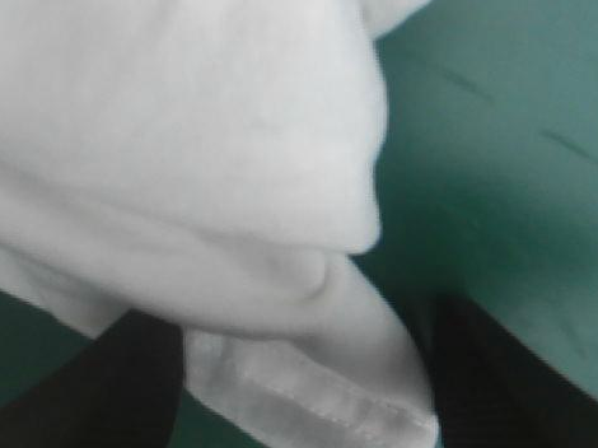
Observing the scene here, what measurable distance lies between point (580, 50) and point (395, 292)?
51mm

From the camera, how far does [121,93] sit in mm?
96

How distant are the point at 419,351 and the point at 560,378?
3.3 centimetres

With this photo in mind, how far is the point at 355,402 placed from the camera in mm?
123

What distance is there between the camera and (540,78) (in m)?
0.100

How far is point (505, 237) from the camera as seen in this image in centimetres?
11.1

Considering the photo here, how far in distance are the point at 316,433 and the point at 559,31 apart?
0.084 meters

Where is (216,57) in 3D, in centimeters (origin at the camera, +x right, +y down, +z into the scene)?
(-1.2, -2.5, 9.4)

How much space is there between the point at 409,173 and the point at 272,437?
2.29 inches

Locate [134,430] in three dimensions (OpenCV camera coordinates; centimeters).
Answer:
(-2.4, 3.0, 9.7)

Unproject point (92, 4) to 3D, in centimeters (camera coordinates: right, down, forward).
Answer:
(-3.1, -3.3, 9.4)

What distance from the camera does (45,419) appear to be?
7.8 cm

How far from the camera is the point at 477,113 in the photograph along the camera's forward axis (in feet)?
0.339

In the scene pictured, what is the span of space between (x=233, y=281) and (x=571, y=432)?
2.18 inches

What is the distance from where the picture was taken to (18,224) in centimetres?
10.4

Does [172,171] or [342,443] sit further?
[342,443]

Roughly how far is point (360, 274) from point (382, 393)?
0.082ft

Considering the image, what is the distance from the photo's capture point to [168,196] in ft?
0.325

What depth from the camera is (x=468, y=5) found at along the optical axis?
9.8 cm

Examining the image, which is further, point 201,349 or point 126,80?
point 201,349

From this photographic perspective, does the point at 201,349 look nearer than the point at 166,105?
No
